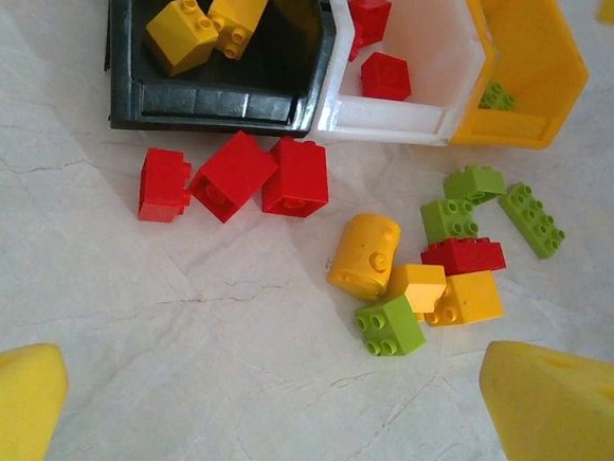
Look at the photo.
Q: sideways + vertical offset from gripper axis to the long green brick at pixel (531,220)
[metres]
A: right 0.226, then down 0.093
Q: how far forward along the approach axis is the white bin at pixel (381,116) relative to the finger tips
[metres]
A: 0.212
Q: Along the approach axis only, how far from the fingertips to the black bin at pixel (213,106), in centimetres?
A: 17.1
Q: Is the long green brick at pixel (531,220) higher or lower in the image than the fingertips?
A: higher
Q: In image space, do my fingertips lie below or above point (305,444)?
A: above
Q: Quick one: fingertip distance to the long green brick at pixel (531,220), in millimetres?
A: 346
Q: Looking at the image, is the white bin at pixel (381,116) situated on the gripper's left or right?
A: right
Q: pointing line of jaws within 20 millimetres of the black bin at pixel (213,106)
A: no
